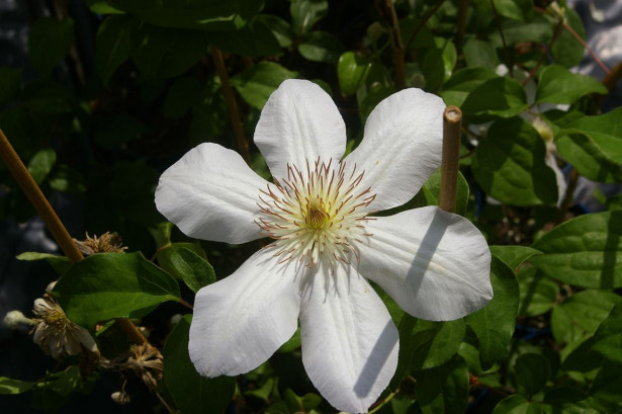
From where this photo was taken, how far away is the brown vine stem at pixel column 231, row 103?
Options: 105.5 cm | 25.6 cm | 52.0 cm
52.0 cm
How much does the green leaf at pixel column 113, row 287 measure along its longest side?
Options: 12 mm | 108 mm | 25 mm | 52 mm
52 mm
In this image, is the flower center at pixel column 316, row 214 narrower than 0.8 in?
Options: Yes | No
No
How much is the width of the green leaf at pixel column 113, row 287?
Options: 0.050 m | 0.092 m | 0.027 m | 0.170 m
0.027 m
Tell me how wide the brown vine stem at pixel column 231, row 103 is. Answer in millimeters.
5 mm
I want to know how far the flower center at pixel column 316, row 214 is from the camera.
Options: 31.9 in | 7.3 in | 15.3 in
15.3 in
